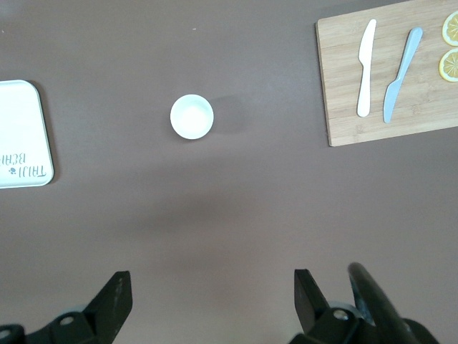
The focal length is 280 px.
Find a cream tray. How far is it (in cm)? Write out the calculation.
Position in the image: (21, 136)
Edge pixels: (27, 82), (27, 186)
Apparent span = 186 − 82 = 104 px
Physical span ≈ 22.1 cm
Distance = focal length × physical span ÷ apparent span = 280 × 22.1 ÷ 104 = 59.5 cm
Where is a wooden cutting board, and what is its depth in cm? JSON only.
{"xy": [386, 72], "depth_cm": 51.6}
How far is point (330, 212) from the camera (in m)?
0.58
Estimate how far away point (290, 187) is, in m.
0.58
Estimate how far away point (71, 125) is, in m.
0.57
